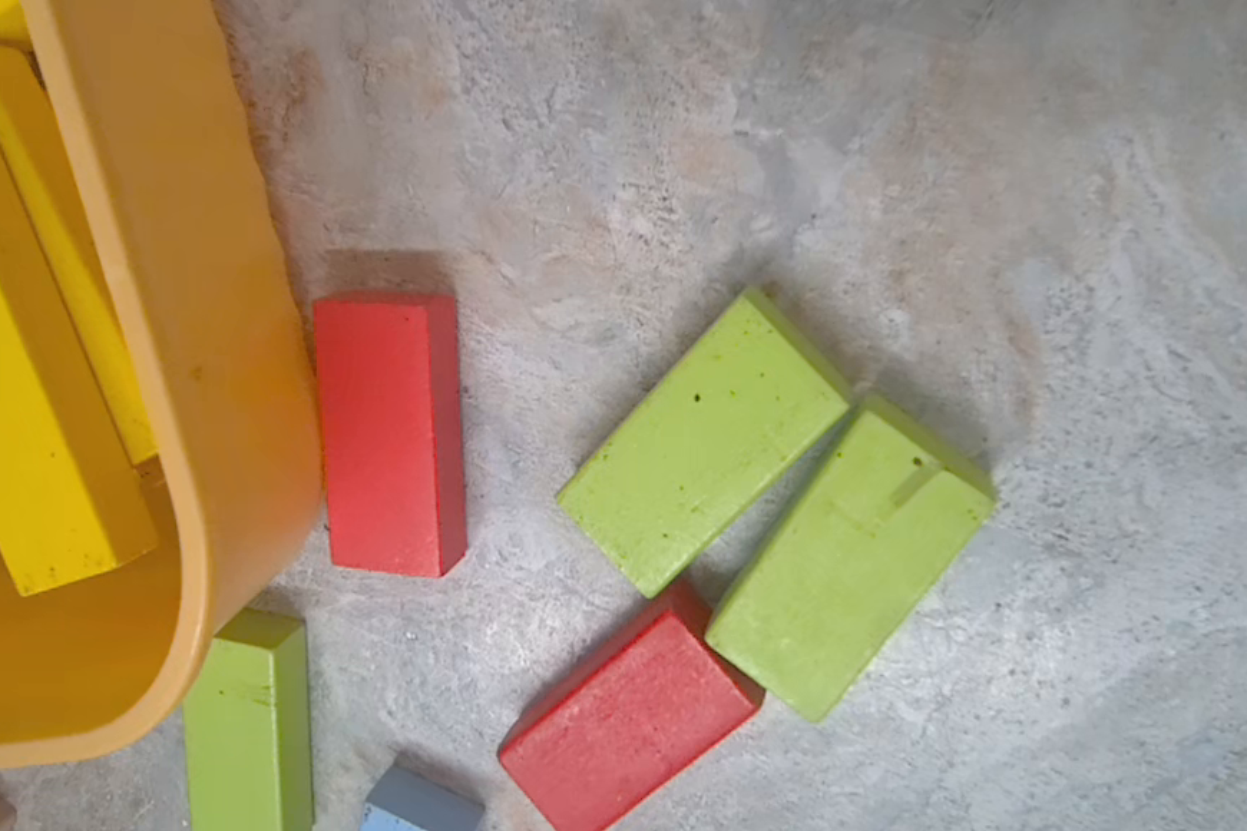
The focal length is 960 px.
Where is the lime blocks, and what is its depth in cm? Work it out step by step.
Location: (700, 437)
Edges: (597, 545), (806, 344)
Size in the image = √((806 − 597)² + (545 − 344)²) = 290 px
True size ≈ 6.1 cm
Depth = focal length × true size / size in the image = 960 × 6.1 / 290 = 20.2 cm
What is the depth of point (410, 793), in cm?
24.9
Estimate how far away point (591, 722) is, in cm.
22.0
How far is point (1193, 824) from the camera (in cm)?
20.1
